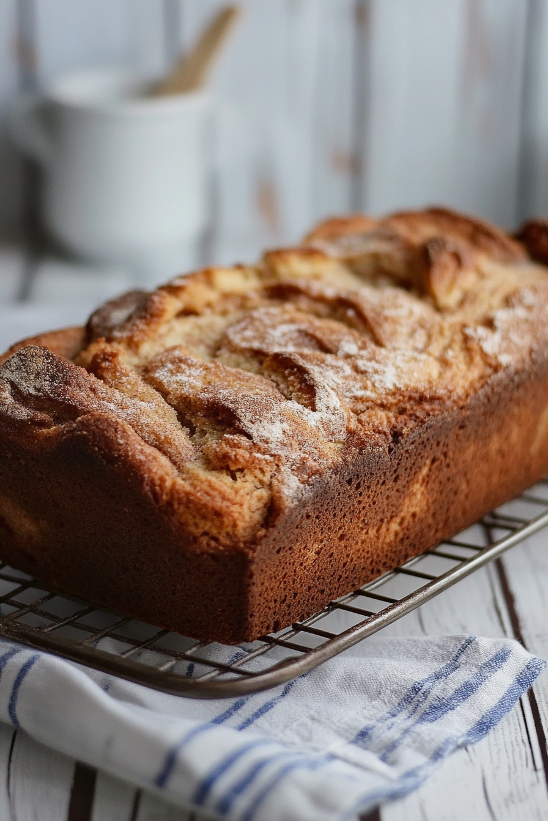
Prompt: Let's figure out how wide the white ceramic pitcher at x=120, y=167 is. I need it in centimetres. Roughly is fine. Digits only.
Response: 12

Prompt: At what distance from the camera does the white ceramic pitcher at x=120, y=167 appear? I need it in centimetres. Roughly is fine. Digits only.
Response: 86

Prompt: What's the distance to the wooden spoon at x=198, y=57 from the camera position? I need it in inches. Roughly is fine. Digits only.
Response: 35

